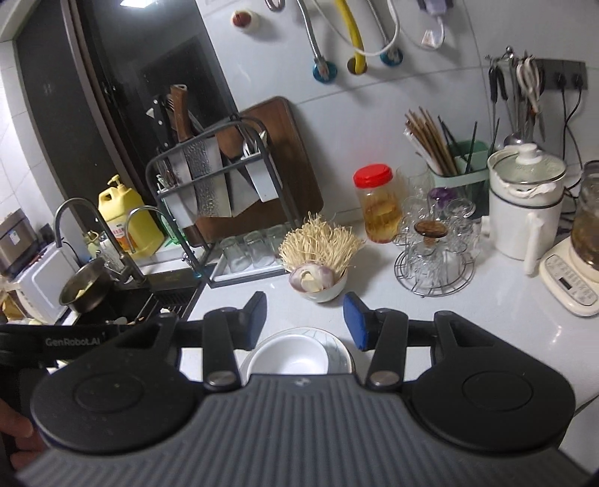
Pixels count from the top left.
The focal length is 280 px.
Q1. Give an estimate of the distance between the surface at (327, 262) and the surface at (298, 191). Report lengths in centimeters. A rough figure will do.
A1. 21 centimeters.

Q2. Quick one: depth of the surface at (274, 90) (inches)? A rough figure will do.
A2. 23 inches.

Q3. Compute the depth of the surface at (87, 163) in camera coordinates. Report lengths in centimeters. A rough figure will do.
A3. 91 centimeters.

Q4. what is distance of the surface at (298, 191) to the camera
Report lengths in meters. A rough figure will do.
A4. 0.65 meters.

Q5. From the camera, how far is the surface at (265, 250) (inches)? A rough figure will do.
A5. 29 inches.

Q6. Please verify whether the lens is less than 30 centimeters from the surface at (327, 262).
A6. No.

